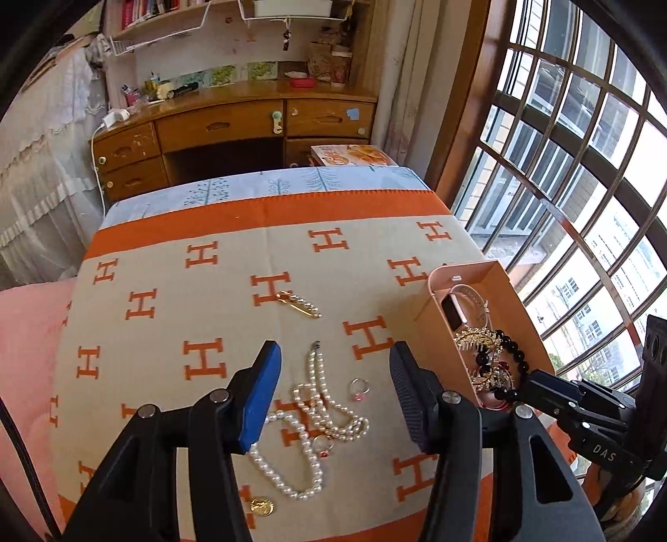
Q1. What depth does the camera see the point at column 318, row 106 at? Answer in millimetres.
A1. 764 mm

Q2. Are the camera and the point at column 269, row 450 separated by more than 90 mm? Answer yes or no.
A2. yes

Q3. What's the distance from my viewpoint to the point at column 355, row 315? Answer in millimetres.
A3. 277 mm

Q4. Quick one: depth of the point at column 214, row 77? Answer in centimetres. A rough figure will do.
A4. 91 cm

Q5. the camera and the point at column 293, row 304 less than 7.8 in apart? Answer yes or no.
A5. no

